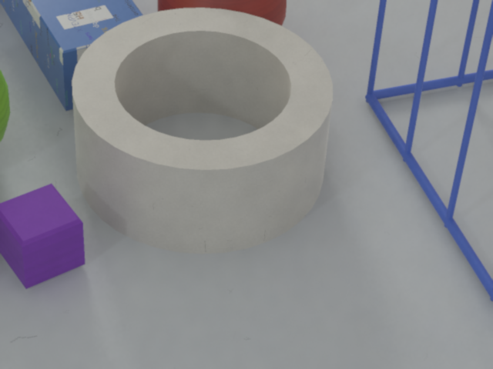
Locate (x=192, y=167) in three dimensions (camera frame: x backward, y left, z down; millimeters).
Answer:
(-512, 22, -7)

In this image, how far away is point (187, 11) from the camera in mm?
591

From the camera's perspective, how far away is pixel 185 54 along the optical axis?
1.930 ft

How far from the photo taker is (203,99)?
1.993 feet

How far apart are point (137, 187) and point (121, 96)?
6.2 cm

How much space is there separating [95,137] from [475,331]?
0.174 metres

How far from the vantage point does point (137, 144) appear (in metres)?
0.521

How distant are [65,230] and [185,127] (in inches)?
4.30

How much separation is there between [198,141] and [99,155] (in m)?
0.042

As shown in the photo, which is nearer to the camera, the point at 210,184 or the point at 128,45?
the point at 210,184

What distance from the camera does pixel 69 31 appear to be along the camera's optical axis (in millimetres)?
597

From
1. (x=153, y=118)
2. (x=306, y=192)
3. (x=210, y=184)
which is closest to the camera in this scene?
(x=210, y=184)

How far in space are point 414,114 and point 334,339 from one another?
0.389ft

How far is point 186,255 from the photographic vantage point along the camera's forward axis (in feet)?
1.781

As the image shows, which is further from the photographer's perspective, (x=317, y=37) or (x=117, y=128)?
(x=317, y=37)

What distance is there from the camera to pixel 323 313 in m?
0.523

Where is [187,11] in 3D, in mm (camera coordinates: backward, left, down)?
(-591, 27, -80)

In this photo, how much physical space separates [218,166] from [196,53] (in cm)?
9.3

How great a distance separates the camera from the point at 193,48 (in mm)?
586

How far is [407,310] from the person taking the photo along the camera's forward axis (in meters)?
0.526

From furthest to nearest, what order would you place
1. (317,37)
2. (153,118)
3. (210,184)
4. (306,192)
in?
(317,37) > (153,118) > (306,192) > (210,184)

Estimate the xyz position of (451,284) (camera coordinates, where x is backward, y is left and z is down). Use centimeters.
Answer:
(-53.8, -8.6, 4.2)
